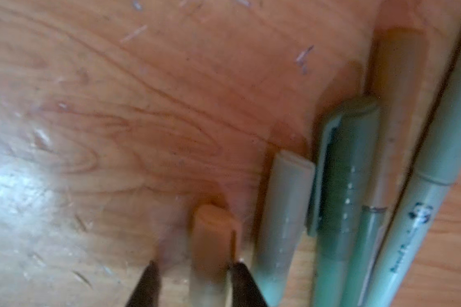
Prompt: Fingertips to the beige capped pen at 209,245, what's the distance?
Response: 16 mm

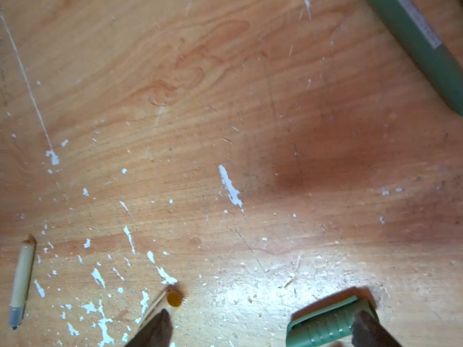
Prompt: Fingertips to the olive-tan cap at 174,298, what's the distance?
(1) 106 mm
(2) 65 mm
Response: (1)

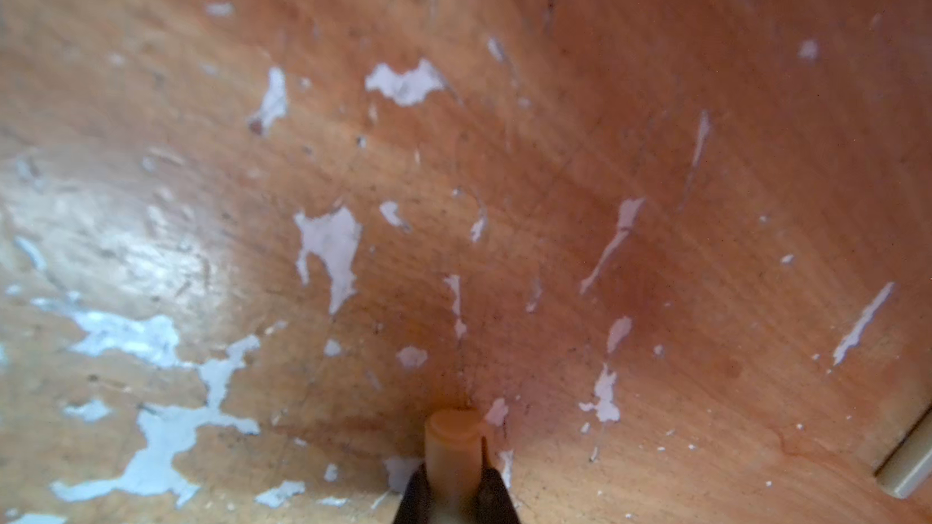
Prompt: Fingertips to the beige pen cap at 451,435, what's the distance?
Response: 21 mm

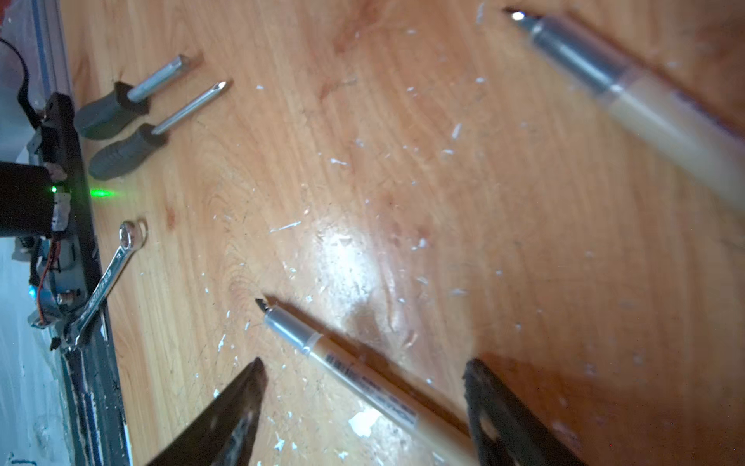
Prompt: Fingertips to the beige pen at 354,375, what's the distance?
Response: 17 mm

